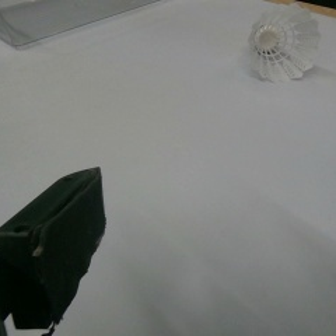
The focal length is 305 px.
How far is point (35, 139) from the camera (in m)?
0.223
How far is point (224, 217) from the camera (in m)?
0.171
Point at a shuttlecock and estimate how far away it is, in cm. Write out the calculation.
Pixel: (283, 42)
Edge pixels: (250, 47), (318, 39)
Size in the image = sqrt((318 - 250)**2 + (47 - 39)**2) = 68 px
True size ~ 5.9 cm
Depth = focal length * true size / size in the image = 305 * 5.9 / 68 = 26.5 cm
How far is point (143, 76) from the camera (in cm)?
28.5
